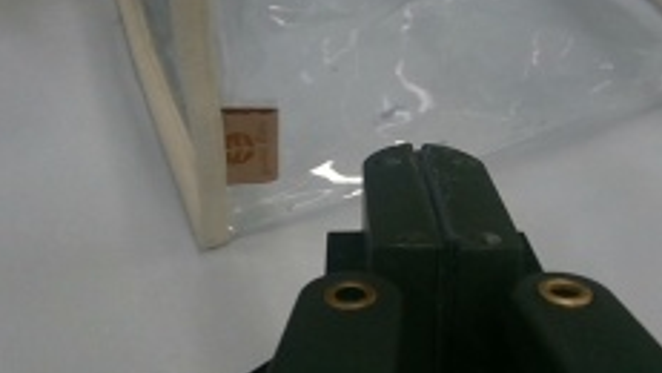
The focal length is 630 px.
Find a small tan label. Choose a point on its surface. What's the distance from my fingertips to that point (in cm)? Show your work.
Where the fingertips would meet: pixel (423, 248), depth ≈ 11.2 cm
Small tan label: pixel (250, 142), depth ≈ 20.0 cm
Ahead = object depth − fingertip depth = 20.0 − 11.2 = 8.8 cm
Right of the fingertips ≈ -4.8 cm
Down from the fingertips ≈ -2.9 cm
Total distance = √(ahead² + right² + down²) = √(8.8² + (-4.8)² + (-2.9)²) = 10.4 cm
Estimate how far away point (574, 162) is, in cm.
25.0
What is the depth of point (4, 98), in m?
0.275
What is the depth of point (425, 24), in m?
0.300
